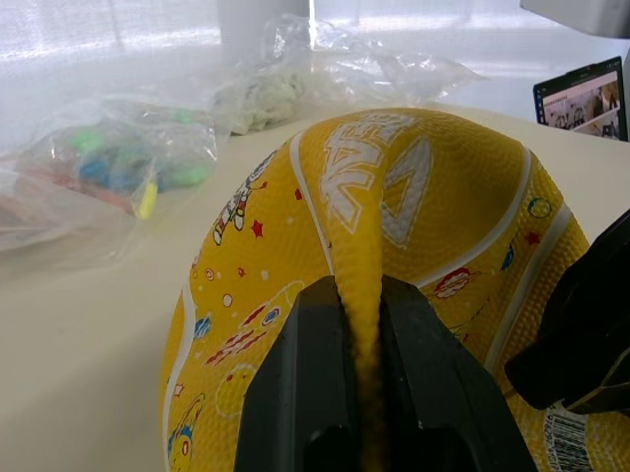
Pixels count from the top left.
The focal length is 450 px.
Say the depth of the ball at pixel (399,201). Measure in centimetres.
About 11.2 centimetres.

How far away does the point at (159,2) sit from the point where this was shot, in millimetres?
It's 653 millimetres away.

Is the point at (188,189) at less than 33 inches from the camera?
yep

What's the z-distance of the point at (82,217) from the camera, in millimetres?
I'd say 349 millimetres.

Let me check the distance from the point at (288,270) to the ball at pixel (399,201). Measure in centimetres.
About 3.7 centimetres apart.

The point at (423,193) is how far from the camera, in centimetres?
11.4 centimetres from the camera.

